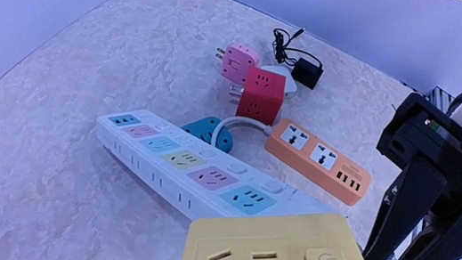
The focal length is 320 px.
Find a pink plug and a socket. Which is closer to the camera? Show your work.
Pink plug: at (239, 57), depth ≈ 48.5 cm
Socket: at (316, 158), depth ≈ 43.4 cm
Compare the depths: 43.4 < 48.5
Closer: socket
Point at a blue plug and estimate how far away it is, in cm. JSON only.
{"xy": [203, 127], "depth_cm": 43.1}
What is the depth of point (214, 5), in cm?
64.6
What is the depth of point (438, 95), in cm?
69.8
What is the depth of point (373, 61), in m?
0.732
